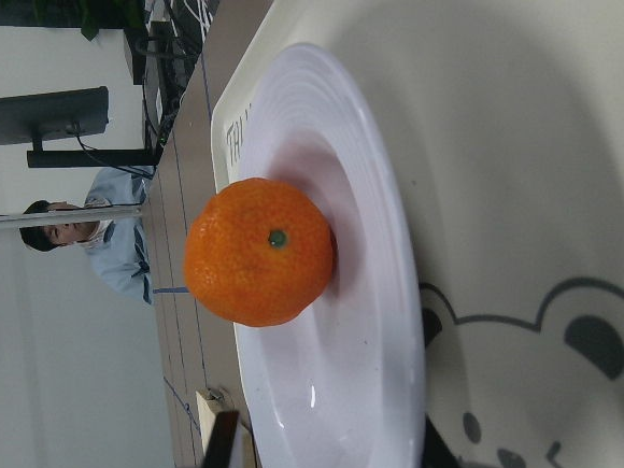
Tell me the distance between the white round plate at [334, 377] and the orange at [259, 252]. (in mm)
82mm
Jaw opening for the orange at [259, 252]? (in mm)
66mm
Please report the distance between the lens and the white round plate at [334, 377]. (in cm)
25.0cm
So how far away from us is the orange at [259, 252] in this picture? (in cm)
21.0cm
